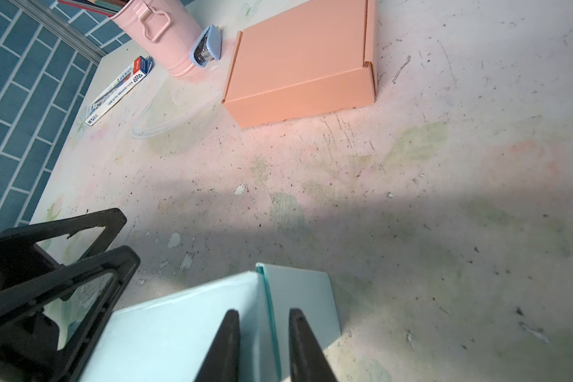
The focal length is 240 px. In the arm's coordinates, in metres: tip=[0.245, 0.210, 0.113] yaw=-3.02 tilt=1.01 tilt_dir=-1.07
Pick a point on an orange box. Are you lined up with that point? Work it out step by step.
Orange box: pixel (304, 61)
Spot straight below the gripper: (261, 322)
Error right in the image ≈ 0.010 m
Error up in the image ≈ 0.195 m
Image right, in the arm's axes = (cos(yaw), sin(yaw)) = (cos(-3.02), sin(-3.02)) = (-0.993, -0.121)
Image up, in the arm's axes = (-sin(yaw), cos(yaw)) = (0.121, -0.993)
Move = error right × image right + error up × image up = 0.010 × (-0.993, -0.121) + 0.195 × (0.121, -0.993) = (0.014, -0.195) m
New position = tip + move = (0.245, 0.210) + (0.014, -0.195) = (0.259, 0.015) m
Length of the move = √(0.014² + (-0.195)²) = 0.196 m
Lined up (within 0.02 m)? 0.196 ≥ 0.02, so no
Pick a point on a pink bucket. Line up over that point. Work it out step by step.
Pink bucket: pixel (155, 19)
Spot straight below the gripper: (261, 322)
Error right in the image ≈ -0.186 m
Error up in the image ≈ 0.350 m
Image right, in the arm's axes = (cos(yaw), sin(yaw)) = (cos(-3.02), sin(-3.02)) = (-0.993, -0.121)
Image up, in the arm's axes = (-sin(yaw), cos(yaw)) = (0.121, -0.993)
Move = error right × image right + error up × image up = -0.186 × (-0.993, -0.121) + 0.350 × (0.121, -0.993) = (0.227, -0.325) m
New position = tip + move = (0.245, 0.210) + (0.227, -0.325) = (0.472, -0.115) m
Length of the move = √(0.227² + (-0.325)²) = 0.396 m
Lined up before moving (within 0.02 m)? 0.396 ≥ 0.02, so no
